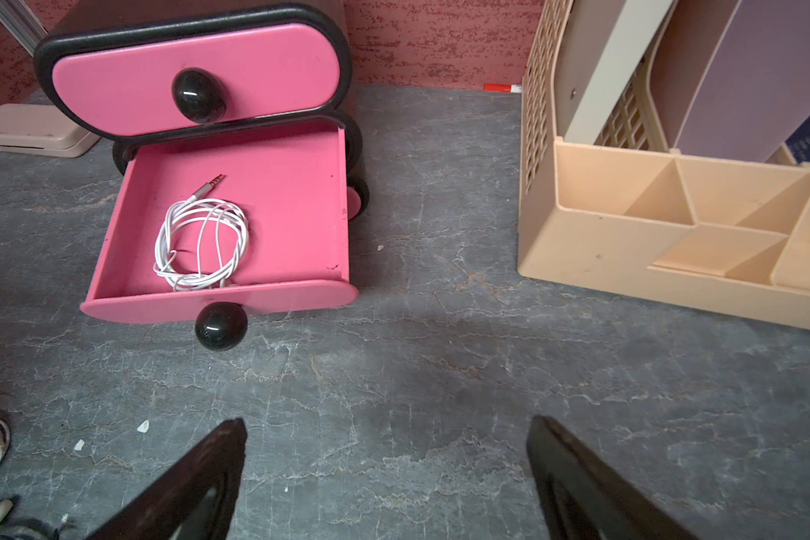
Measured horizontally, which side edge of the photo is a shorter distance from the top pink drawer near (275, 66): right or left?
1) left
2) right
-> 1
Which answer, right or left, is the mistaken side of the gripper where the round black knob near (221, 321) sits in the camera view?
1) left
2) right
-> 2
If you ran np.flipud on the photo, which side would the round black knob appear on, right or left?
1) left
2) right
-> 1
